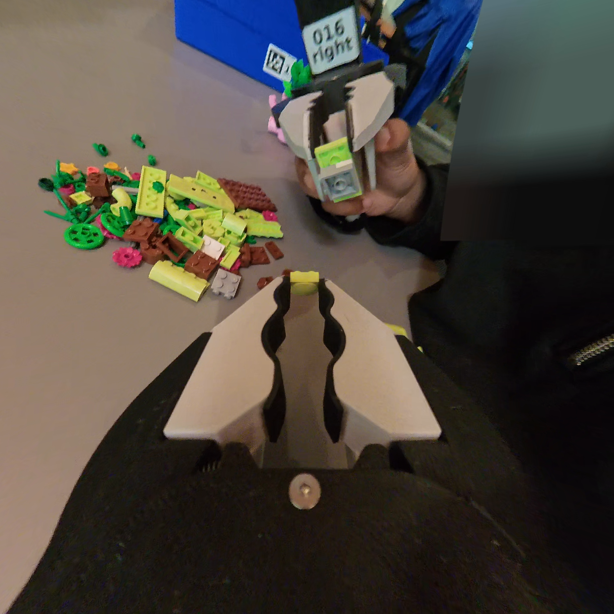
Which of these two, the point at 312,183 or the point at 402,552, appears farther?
the point at 312,183

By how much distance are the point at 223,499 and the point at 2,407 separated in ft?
0.424

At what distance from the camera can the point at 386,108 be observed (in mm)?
146

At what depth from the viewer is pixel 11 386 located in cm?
11.8

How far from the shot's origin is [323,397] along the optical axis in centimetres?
17.7

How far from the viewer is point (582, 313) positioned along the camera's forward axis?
0.537ft

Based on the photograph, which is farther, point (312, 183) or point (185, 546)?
point (312, 183)

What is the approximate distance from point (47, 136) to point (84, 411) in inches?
7.88

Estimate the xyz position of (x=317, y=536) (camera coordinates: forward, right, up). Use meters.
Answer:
(0.044, 0.002, -0.038)

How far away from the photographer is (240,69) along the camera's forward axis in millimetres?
386

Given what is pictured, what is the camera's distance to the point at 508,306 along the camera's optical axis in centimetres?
20.8

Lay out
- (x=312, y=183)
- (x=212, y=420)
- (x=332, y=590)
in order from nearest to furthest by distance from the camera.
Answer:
(x=332, y=590) < (x=212, y=420) < (x=312, y=183)

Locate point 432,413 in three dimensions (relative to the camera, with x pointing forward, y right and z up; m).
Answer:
(0.068, 0.032, -0.027)

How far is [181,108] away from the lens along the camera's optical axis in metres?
0.281

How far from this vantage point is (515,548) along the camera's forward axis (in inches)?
1.70

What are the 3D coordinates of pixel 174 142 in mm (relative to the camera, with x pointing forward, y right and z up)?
(248, -120, 149)

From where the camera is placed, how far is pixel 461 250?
24.8 centimetres

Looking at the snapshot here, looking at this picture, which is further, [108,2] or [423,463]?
[108,2]

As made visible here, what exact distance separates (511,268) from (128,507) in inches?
10.39

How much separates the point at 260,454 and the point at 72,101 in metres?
0.305

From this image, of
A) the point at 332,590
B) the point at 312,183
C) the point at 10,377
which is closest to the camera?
the point at 332,590

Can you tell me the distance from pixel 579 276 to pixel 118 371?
278 mm

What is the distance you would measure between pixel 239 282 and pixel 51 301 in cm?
9.8
